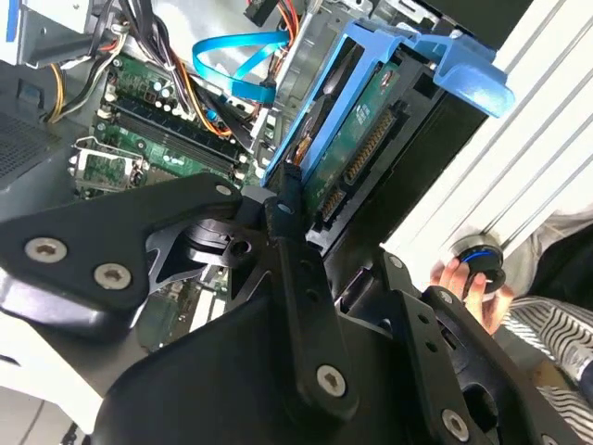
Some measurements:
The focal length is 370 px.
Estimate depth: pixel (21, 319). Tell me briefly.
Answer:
61 mm.
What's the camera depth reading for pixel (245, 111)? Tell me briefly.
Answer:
Around 353 mm.
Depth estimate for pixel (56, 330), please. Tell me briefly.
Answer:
Close to 63 mm.
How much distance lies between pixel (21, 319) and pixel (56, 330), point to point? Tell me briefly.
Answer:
Looks like 6 mm.
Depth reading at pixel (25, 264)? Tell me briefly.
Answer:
61 mm, roughly.
